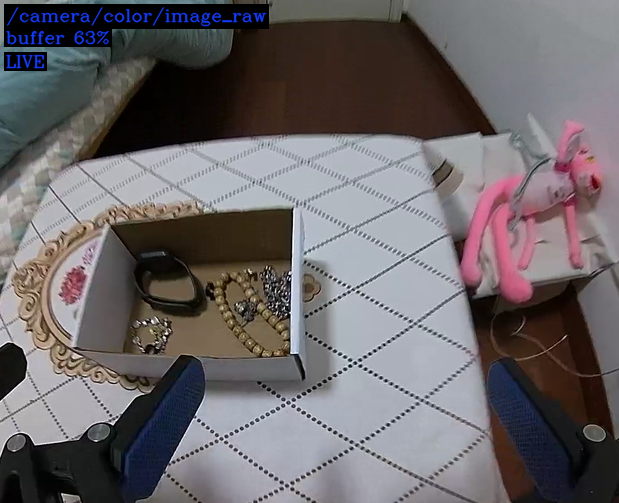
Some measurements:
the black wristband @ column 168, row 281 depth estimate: 314 mm.
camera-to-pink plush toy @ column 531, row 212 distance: 626 mm.
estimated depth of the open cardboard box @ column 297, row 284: 228 mm.
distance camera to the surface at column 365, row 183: 375 mm.
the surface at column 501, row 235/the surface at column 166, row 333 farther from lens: The surface at column 501, row 235.
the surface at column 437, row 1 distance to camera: 1263 mm.
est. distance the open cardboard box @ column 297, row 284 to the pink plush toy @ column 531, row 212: 639 mm.
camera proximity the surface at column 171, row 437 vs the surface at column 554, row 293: The surface at column 171, row 437.
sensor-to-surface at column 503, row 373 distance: 88 mm.
